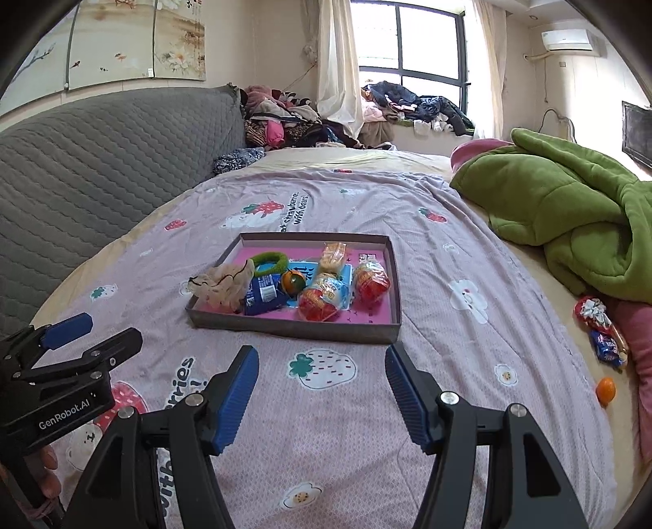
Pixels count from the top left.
Question: Need to know how much deeper the bread packet at (x=333, y=254) is than the beige scrunchie at (x=218, y=285). (in centimeters) Return JSON.
Answer: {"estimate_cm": 8.4}

Question: From where this photo was taken, how far away is the blue packet at (x=263, y=295) (centimeters)? Return JSON.
Answer: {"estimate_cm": 34.4}

Question: Please estimate how far the blue packet at (x=263, y=295) lies from the beige scrunchie at (x=218, y=285). (in centimeters) Return JSON.
Answer: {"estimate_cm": 6.6}

Question: Report the depth value at the spot at pixel (x=285, y=168). (in centimeters) Return JSON.
Answer: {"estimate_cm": 106.8}

Question: Depth check: is the spot at pixel (x=196, y=215) in front of the spot at pixel (x=430, y=157) from the camera's point of view? Return JSON.
Answer: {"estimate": true}

Question: What distance separates the spot at pixel (x=435, y=211) from the bread packet at (x=333, y=254) (centimeters)? Return JSON.
Answer: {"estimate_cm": 36.4}

Question: Is the spot at pixel (x=406, y=122) less than 390 centimetres away from where the picture was taken? Return JSON.
Answer: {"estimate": true}

Question: Is the spot at pixel (x=393, y=193) located more distant from the camera compared to the spot at pixel (x=435, y=211)? Return JSON.
Answer: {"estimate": true}

